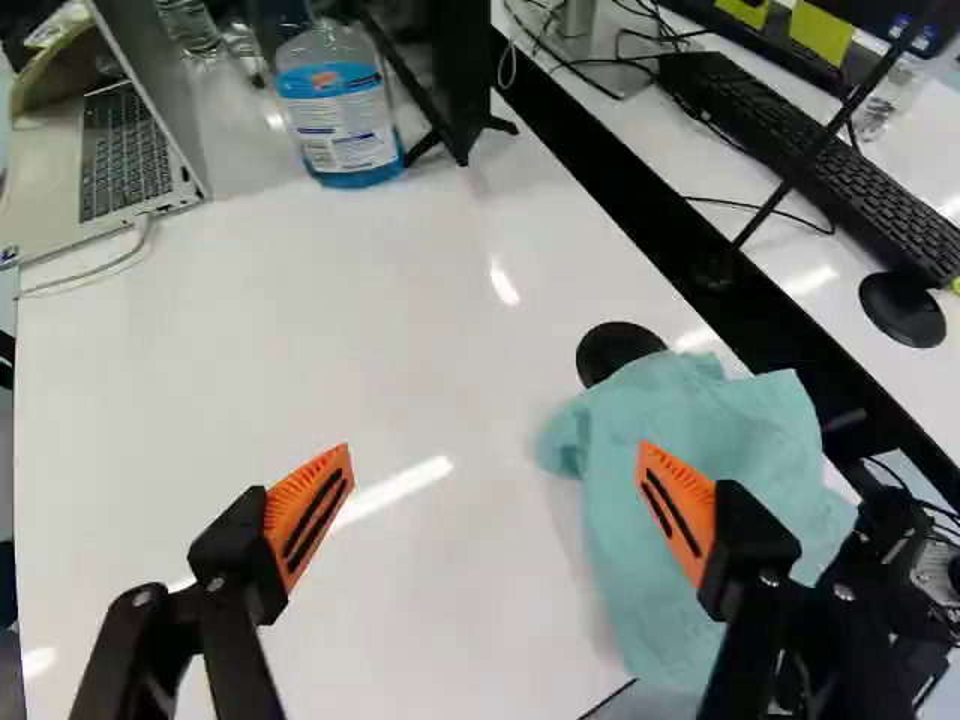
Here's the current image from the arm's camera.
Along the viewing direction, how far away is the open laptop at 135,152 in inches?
16.2
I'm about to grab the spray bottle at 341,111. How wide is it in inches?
3.8
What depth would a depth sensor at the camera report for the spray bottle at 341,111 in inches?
13.2
